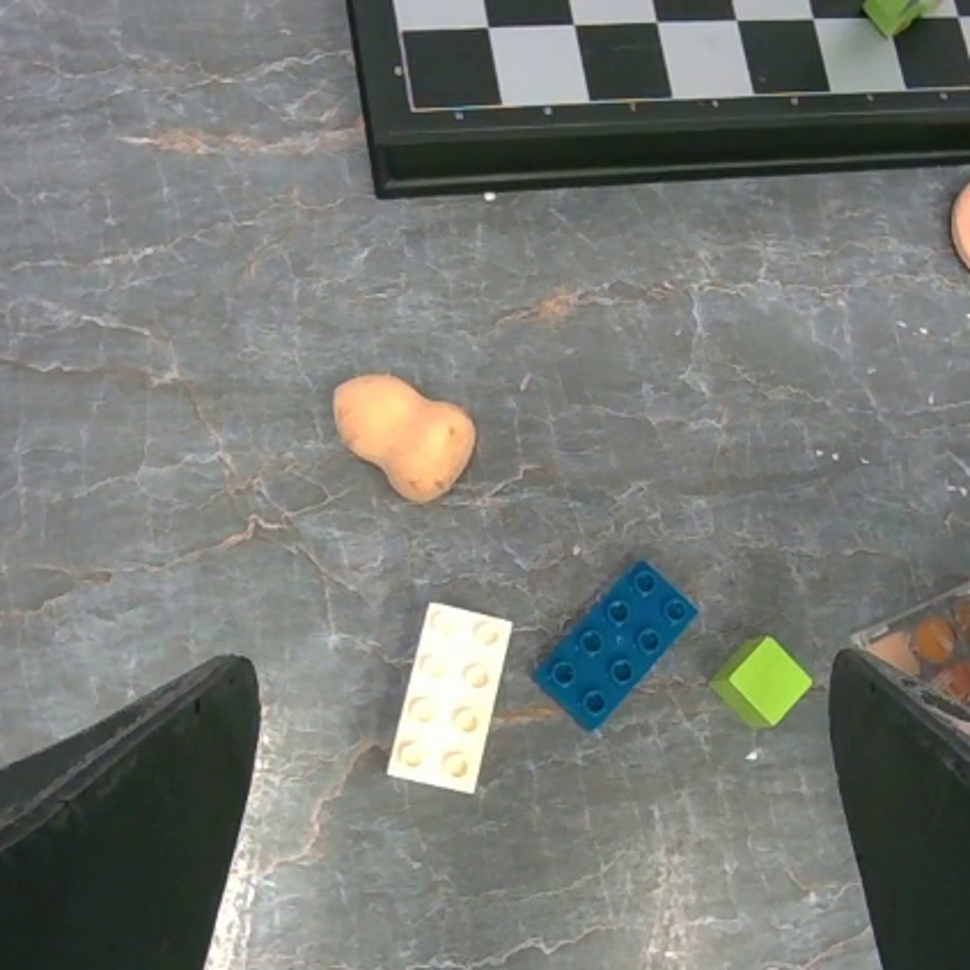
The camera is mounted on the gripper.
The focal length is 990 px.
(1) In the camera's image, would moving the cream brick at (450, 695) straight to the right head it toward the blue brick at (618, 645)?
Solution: yes
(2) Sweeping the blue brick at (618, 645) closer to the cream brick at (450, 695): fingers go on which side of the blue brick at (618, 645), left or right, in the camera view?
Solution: right
